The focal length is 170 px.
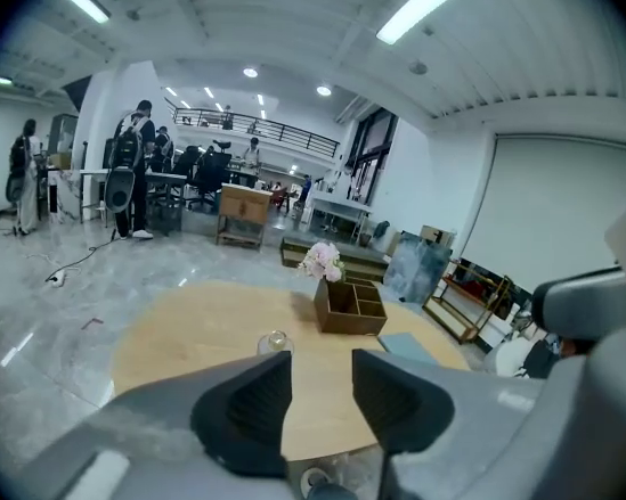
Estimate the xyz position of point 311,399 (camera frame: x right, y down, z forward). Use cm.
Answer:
(-0.3, 27.8, 25.6)

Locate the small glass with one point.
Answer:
[274,341]

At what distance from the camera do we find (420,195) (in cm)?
241.8

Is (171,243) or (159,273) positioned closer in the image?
(159,273)

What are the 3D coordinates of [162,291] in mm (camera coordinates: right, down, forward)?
(-1040, 266, 949)

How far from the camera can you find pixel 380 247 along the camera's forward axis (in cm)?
303.3

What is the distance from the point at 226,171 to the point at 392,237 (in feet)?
9.990

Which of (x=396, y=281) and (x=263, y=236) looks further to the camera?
(x=263, y=236)

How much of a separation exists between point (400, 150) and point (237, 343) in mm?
3909

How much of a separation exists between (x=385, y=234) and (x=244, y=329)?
304.5 cm

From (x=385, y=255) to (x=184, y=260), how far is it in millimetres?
2878

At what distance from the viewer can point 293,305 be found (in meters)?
0.532

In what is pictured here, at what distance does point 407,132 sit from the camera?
109.37 inches

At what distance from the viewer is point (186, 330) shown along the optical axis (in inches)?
12.44

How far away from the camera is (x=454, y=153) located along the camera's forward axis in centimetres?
183.1

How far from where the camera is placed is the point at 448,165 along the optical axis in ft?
6.319

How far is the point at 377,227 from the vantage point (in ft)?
9.382

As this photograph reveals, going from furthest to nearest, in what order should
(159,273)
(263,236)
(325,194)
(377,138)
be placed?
(377,138) → (325,194) → (263,236) → (159,273)
